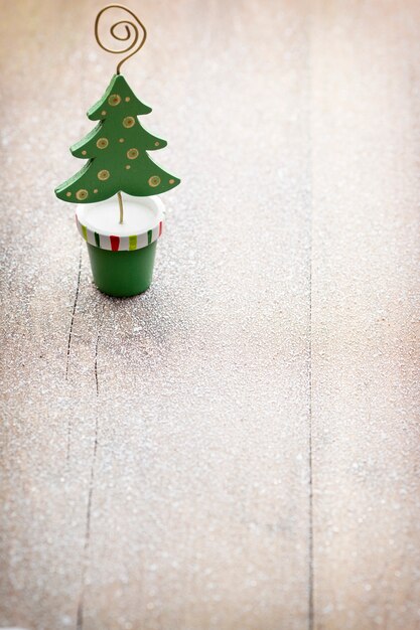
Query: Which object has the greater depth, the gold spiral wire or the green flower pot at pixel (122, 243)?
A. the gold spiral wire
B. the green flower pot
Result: A
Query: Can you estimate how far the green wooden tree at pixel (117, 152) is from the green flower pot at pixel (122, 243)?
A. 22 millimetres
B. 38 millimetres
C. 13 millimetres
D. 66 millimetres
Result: B
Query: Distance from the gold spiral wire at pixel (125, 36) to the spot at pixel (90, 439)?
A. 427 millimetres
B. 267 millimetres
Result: B
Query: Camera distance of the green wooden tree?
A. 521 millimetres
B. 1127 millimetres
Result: A
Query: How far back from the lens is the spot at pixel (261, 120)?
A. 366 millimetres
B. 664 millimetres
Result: B
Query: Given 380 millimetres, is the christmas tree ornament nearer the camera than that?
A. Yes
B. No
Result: B
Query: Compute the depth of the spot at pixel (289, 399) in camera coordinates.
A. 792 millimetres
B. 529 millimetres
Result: B
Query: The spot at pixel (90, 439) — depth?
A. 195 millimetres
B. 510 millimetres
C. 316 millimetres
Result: B
